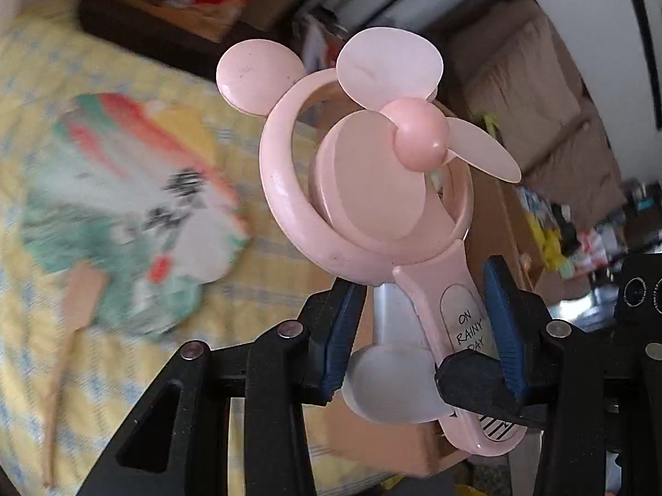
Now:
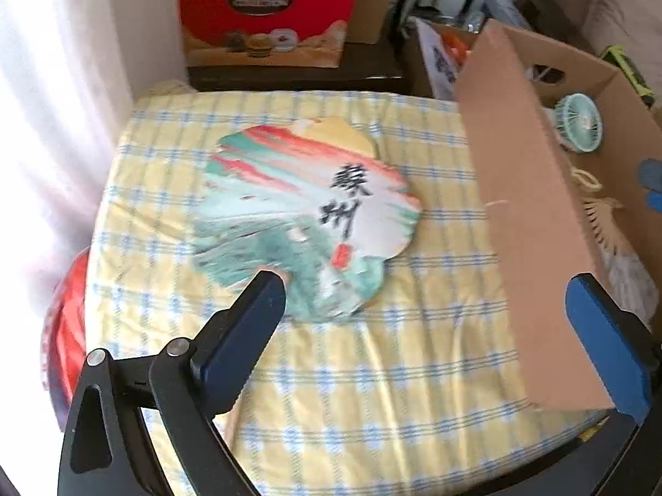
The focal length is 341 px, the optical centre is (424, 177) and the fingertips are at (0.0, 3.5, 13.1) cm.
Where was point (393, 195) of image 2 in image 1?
[225, 215]
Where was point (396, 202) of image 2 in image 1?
[226, 223]
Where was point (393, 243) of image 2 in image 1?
[214, 266]
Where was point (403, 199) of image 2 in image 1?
[234, 221]
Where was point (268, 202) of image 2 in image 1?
[101, 188]
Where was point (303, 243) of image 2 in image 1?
[125, 245]
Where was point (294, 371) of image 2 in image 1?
[105, 381]
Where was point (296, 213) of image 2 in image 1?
[124, 209]
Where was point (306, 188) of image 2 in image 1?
[139, 183]
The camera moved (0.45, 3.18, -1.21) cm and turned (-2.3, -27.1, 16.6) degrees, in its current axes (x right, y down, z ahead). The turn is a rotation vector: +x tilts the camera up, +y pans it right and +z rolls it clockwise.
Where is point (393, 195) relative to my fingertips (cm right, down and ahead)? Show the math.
Same point in image 1: (225, 215)
Lens distortion: too large to triangulate
Estimated depth ≈ 30.6 cm
Right of the camera = (x - centre x) * depth / focal length = (393 - 424) * 30.6 / 341 = -2.8 cm
Down from the camera = (y - centre y) * depth / focal length = (195 - 177) * 30.6 / 341 = 1.6 cm
From the fingertips = (right, down, depth) - fingertips = (-2.8, 1.6, 30.6) - (0.0, 3.5, 13.1) = (-2.8, -1.9, 17.5) cm
Is that point where the fingertips would close? no
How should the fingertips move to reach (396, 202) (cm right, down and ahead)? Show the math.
Same point in image 1: (226, 223)
Lens distortion: too large to triangulate
Estimated depth ≈ 30.2 cm
Right of the camera = (x - centre x) * depth / focal length = (396 - 424) * 30.2 / 341 = -2.5 cm
Down from the camera = (y - centre y) * depth / focal length = (202 - 177) * 30.2 / 341 = 2.2 cm
From the fingertips = (right, down, depth) - fingertips = (-2.5, 2.2, 30.2) - (0.0, 3.5, 13.1) = (-2.5, -1.3, 17.1) cm
Is that point where the fingertips would close? no
